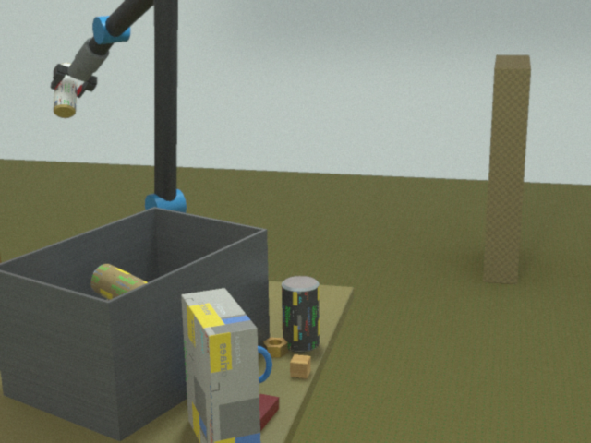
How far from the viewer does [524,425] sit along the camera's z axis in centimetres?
295.1

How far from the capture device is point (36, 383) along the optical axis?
1.395 meters

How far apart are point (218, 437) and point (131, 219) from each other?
545 millimetres

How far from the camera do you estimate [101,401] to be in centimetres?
131.6

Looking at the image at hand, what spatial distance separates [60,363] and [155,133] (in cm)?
58.3

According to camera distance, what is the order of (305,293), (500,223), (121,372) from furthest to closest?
(500,223) > (305,293) > (121,372)

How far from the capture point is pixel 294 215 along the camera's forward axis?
204.37 inches

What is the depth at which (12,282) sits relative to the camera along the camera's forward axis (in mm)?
1361

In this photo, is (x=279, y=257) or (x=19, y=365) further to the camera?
(x=279, y=257)

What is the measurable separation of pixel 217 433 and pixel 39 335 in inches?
13.21

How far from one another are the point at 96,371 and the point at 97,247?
0.323 meters

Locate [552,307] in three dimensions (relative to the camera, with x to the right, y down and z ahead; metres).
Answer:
(1.107, 0.372, 3.868)

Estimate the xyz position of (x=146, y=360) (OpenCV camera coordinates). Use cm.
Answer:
(-22.2, 20.7, 133.6)

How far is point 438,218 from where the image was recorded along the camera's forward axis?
5099 millimetres

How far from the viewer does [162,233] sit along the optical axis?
1686 mm

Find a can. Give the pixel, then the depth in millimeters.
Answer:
(66, 97), 2127 millimeters

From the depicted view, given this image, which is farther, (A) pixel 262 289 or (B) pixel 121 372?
(A) pixel 262 289

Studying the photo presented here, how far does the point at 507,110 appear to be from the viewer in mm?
3896
